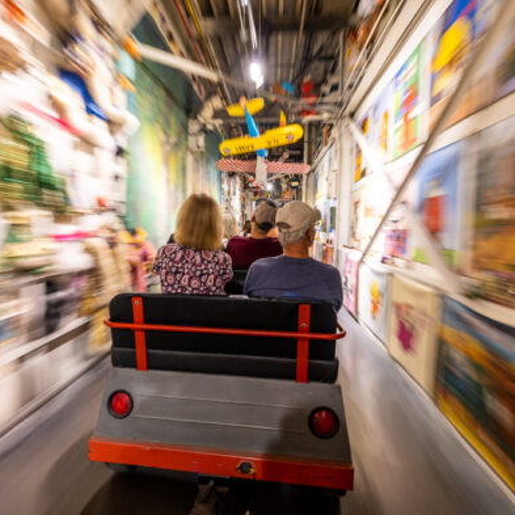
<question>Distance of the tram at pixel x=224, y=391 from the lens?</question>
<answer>In this image, the depth of the tram at pixel x=224, y=391 is roughly 1.81 metres.</answer>
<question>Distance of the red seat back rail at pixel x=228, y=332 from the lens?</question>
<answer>In this image, the depth of the red seat back rail at pixel x=228, y=332 is roughly 1.73 metres.</answer>
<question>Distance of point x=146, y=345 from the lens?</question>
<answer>In this image, the depth of point x=146, y=345 is roughly 1.89 metres.</answer>
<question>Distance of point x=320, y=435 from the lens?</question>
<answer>In this image, the depth of point x=320, y=435 is roughly 1.72 metres.</answer>
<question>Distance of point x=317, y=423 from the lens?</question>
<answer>In this image, the depth of point x=317, y=423 is roughly 1.74 metres.</answer>
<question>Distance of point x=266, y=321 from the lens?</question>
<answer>In this image, the depth of point x=266, y=321 is roughly 1.72 metres.</answer>
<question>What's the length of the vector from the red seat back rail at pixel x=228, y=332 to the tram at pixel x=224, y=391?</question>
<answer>The straight-line distance between the red seat back rail at pixel x=228, y=332 and the tram at pixel x=224, y=391 is 0.33 metres.</answer>
